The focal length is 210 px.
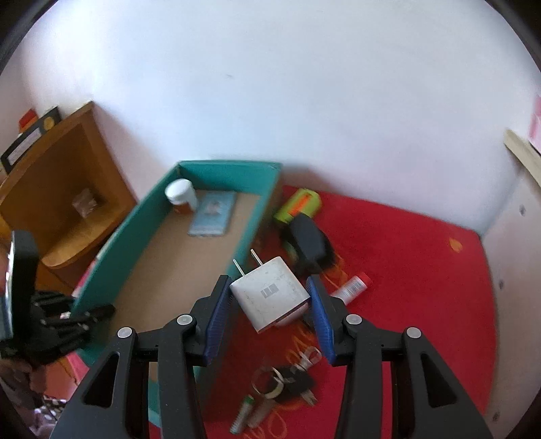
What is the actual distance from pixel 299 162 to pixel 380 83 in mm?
173

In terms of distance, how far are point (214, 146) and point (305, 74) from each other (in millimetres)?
200

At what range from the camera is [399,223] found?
0.26 meters

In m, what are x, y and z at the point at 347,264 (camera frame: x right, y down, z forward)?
(0.091, 0.043, 0.229)

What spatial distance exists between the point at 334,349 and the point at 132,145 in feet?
1.81

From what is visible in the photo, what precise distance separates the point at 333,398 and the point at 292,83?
1.151 feet

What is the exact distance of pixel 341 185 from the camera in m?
0.31

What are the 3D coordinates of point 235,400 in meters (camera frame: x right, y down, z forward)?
(-0.032, 0.160, 0.141)

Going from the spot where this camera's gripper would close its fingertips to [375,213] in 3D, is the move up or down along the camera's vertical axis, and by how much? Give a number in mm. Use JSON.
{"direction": "up", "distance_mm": 56}

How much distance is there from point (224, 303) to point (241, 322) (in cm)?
11.3

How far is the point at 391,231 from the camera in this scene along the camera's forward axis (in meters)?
0.25

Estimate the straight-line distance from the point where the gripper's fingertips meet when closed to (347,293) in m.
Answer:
0.10

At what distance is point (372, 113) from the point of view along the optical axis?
212mm

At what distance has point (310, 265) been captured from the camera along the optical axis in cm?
20.6

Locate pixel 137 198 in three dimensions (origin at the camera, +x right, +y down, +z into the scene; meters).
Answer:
(-0.434, -0.093, 0.583)

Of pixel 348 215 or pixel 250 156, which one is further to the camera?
pixel 250 156

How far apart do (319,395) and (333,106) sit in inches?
12.61

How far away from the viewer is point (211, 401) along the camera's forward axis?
5.50 inches

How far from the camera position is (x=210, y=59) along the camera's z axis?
0.22 metres

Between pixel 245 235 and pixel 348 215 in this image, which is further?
pixel 348 215

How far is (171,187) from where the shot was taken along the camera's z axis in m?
0.30

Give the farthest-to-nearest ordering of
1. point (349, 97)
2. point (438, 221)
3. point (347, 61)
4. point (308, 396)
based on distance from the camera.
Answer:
point (438, 221)
point (349, 97)
point (347, 61)
point (308, 396)

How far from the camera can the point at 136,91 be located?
0.29 m

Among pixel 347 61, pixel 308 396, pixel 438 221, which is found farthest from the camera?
pixel 438 221

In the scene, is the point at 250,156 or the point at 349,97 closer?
the point at 349,97

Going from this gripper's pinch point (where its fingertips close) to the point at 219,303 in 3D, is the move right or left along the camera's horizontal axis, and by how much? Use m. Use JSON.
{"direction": "left", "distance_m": 0.025}

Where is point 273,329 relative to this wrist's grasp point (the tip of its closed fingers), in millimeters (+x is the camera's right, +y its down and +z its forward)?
(2, 64, 60)
